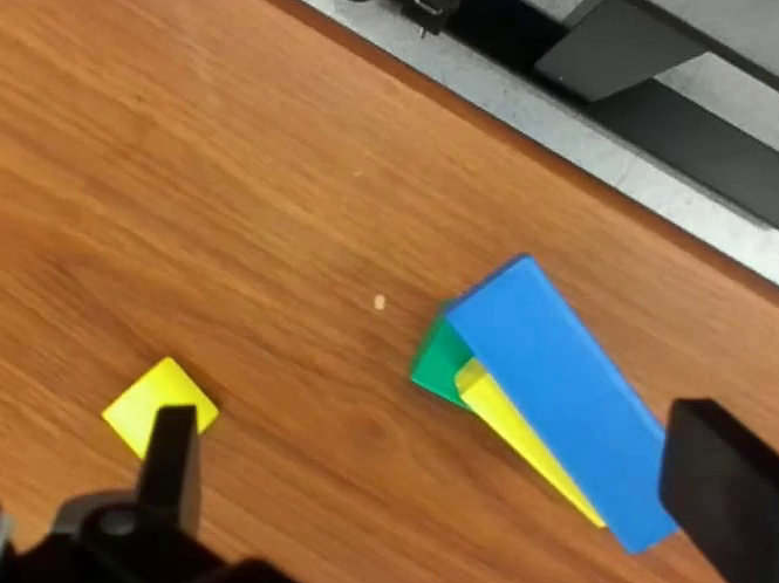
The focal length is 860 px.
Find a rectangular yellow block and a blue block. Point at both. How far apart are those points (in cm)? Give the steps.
Rectangular yellow block: pixel (485, 398), depth: about 28.4 cm
Blue block: pixel (527, 337), depth: about 26.1 cm
Difference in the image plane: about 2.2 cm
Depth difference = 28.4 - 26.1 = 2.3 cm
Straight-line distance = sqrt(difference in the image plane^2 + depth difference^2) = sqrt(2.2^2 + 2.3^2) = 3.2 cm
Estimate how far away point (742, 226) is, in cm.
116.2
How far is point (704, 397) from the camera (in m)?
0.33
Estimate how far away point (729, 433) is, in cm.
14.2
